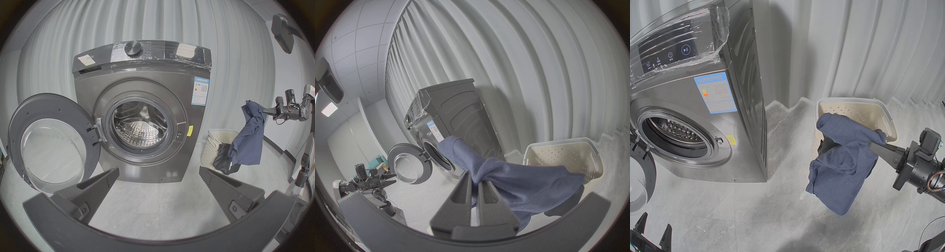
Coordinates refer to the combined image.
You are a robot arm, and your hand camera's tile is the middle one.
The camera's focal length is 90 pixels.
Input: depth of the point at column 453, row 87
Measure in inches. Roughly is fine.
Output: It's about 16 inches away.
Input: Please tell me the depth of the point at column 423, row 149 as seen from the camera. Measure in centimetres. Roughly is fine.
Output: Estimated at 71 centimetres.
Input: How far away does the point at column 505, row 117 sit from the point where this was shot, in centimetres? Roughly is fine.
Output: It's roughly 78 centimetres from the lens.
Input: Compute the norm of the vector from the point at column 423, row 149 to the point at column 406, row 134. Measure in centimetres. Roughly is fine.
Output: About 331 centimetres.
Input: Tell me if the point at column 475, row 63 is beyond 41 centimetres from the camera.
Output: yes
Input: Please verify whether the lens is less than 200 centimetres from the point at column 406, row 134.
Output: no
